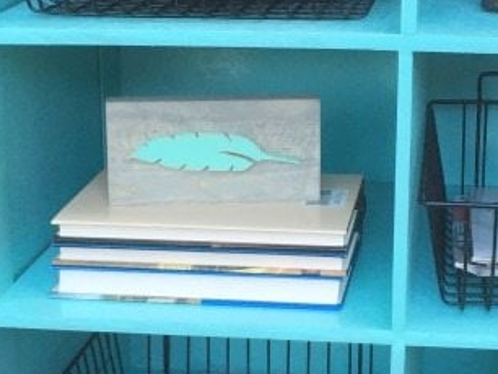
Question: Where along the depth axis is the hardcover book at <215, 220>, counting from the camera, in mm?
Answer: The hardcover book at <215, 220> sits about 1294 mm away.

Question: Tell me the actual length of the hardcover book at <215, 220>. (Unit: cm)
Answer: 22.8 cm or so.

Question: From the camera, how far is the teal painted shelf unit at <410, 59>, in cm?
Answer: Close to 118.5 cm.

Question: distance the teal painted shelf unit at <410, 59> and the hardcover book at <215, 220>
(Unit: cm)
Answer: The distance is about 21.5 cm.

